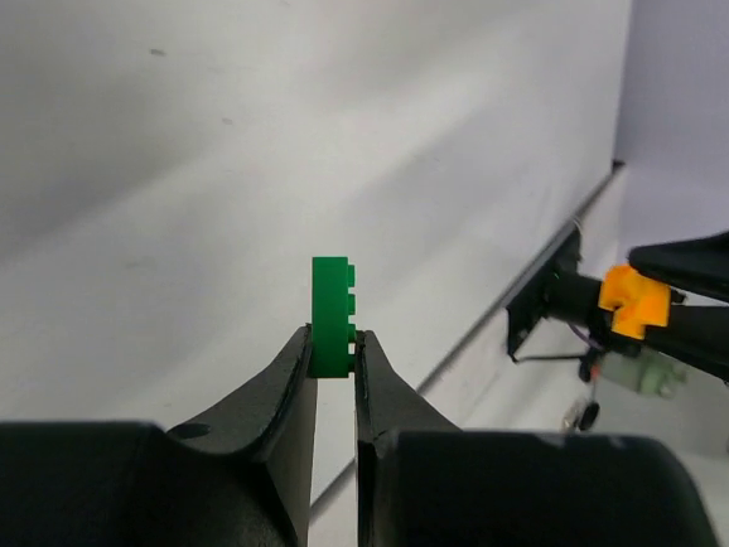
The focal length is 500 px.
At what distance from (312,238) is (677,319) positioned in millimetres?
187

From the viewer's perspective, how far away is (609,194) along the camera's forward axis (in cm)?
72.5

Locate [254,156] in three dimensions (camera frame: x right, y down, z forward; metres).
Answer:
(-0.055, -0.058, 0.244)

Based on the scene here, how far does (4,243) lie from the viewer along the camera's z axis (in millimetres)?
172

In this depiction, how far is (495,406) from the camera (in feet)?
2.028

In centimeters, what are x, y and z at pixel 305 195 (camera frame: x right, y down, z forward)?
(-3.3, -4.4, 27.8)

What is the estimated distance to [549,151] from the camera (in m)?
0.531

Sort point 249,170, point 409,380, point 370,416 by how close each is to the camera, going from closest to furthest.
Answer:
point 370,416 < point 249,170 < point 409,380

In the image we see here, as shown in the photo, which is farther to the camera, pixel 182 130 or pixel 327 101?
pixel 327 101

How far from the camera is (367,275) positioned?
0.342 meters

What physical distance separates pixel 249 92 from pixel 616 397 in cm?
110.3

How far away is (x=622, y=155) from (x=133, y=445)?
0.846m

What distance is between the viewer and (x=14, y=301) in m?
0.180

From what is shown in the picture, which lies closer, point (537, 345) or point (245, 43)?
point (245, 43)

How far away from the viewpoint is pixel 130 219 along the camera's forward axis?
0.673 feet

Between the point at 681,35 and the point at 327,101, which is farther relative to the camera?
the point at 681,35

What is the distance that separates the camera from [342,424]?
368 millimetres

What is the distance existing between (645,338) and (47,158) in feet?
0.727

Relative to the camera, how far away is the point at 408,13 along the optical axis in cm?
30.2

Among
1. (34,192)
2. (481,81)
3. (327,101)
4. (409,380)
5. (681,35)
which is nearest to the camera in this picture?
(34,192)

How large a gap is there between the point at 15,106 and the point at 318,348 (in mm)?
135

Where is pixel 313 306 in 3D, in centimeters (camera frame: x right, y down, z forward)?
(-1.4, 0.9, 13.2)

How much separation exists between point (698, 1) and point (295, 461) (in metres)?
0.746
